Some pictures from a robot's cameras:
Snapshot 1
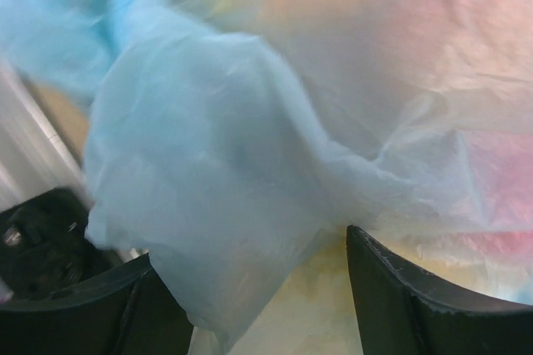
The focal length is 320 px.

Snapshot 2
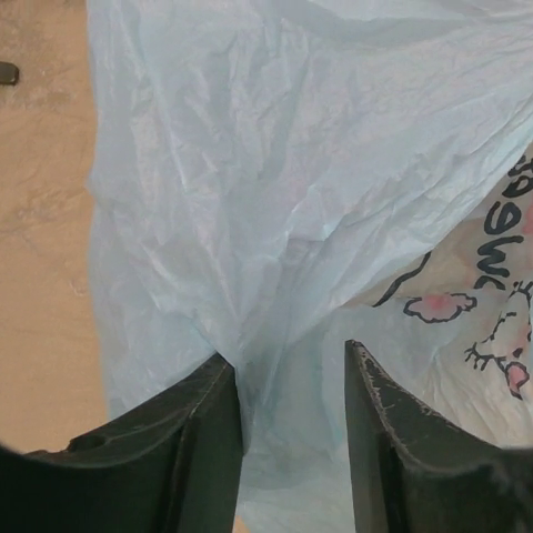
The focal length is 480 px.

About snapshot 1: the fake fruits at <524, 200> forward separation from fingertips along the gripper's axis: 11 mm
